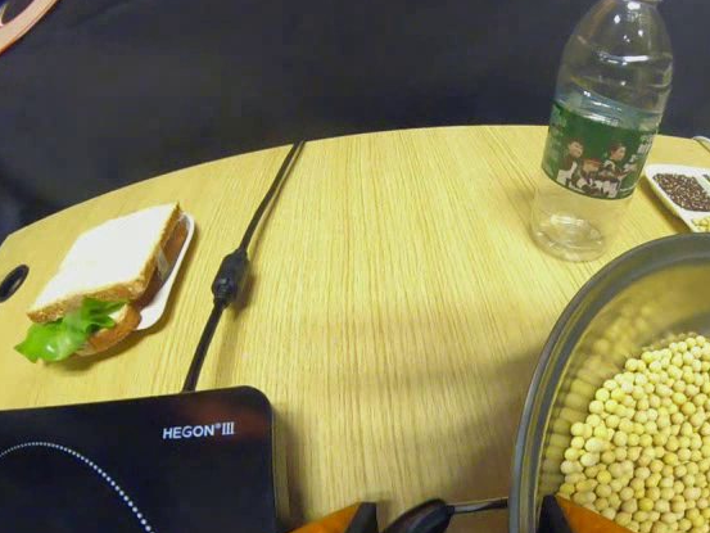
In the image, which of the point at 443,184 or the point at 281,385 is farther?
the point at 443,184

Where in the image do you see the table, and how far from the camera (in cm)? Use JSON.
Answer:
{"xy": [384, 294], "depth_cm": 22.1}

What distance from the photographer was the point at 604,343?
5.54 inches

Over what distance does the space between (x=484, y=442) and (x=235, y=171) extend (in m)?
0.35

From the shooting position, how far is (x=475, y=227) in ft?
0.85

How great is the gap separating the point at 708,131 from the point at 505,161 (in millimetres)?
416

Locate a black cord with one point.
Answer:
[230, 275]

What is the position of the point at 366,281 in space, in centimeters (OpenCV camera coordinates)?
(0.6, 1.0, 23.1)

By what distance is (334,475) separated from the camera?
14.5 centimetres

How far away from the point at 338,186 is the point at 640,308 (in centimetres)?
24.2

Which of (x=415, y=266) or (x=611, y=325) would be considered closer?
(x=611, y=325)

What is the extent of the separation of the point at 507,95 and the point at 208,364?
17.80 inches

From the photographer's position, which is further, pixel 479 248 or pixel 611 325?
pixel 479 248

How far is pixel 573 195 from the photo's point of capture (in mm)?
202

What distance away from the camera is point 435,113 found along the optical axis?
0.46 metres

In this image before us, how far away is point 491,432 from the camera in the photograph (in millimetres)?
150

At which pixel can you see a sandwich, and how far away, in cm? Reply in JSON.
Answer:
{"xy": [107, 275], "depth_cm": 22.3}

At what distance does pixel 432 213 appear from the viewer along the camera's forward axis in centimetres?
27.8

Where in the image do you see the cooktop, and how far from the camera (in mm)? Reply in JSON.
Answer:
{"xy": [113, 500], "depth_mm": 109}

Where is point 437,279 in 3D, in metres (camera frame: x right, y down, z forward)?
(0.046, 0.008, 0.225)

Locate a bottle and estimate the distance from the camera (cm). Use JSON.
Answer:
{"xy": [600, 121], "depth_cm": 16.7}

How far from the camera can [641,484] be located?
0.350ft
